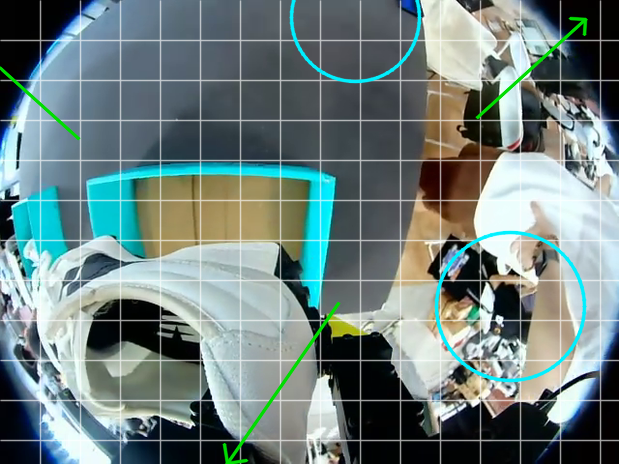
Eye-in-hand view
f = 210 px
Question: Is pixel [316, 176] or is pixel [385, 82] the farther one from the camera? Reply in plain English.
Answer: Looks like pixel [385, 82].

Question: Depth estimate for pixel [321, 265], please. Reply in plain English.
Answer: Close to 264 mm.

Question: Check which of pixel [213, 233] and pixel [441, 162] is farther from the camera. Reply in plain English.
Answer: I think pixel [441, 162].

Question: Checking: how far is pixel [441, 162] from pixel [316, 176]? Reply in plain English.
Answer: 578 mm

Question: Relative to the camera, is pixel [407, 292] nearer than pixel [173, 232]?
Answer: no

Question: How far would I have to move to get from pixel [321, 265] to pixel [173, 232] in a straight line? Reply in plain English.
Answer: About 299 mm.

